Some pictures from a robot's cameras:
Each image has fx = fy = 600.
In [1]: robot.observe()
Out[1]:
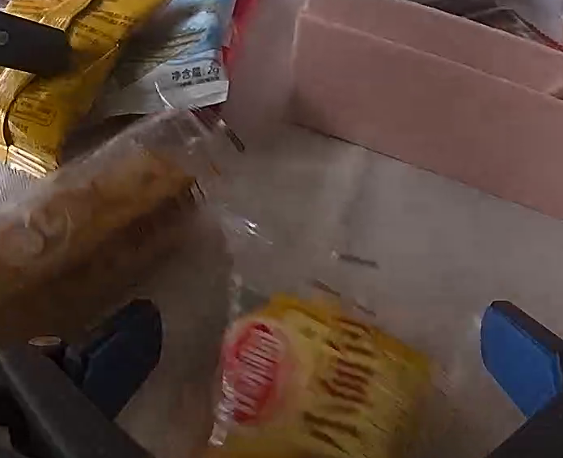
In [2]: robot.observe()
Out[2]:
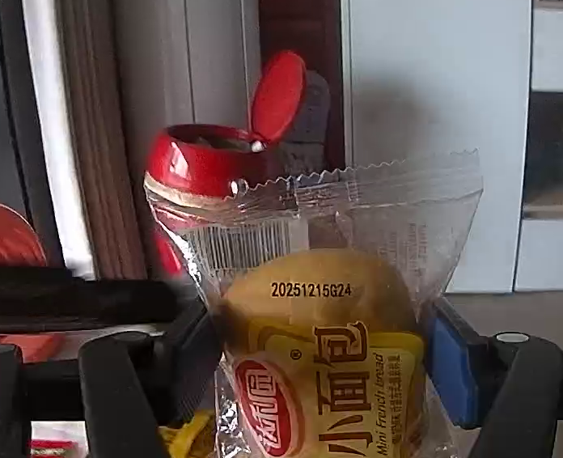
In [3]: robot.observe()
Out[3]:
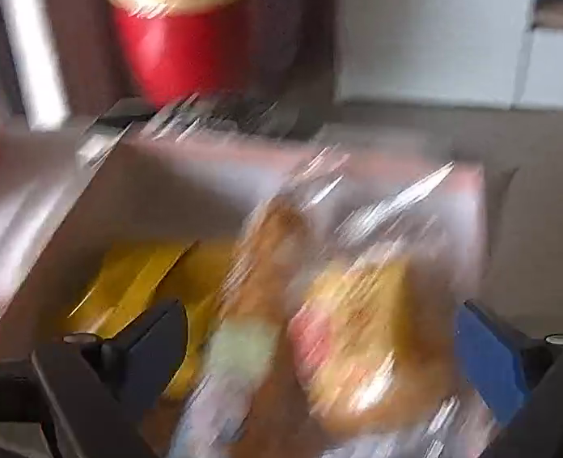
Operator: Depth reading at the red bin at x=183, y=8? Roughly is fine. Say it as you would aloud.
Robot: eighty-eight centimetres
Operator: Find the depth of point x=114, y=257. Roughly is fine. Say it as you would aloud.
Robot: twenty-eight centimetres
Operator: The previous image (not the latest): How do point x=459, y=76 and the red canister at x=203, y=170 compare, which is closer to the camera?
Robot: the red canister at x=203, y=170
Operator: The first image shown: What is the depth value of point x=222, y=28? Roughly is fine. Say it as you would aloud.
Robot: twenty-four centimetres
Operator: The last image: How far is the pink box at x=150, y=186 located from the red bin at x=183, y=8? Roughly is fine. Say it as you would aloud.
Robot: sixty-three centimetres
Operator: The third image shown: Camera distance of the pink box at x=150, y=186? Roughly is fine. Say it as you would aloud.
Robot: thirty-three centimetres
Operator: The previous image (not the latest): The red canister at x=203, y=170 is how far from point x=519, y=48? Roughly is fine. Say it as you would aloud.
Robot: seventy-nine centimetres
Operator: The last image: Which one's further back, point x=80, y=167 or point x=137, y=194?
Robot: point x=80, y=167
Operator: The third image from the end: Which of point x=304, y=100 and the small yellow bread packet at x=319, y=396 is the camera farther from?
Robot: point x=304, y=100
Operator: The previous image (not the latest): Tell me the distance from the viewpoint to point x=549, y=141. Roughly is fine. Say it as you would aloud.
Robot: one hundred fifty centimetres
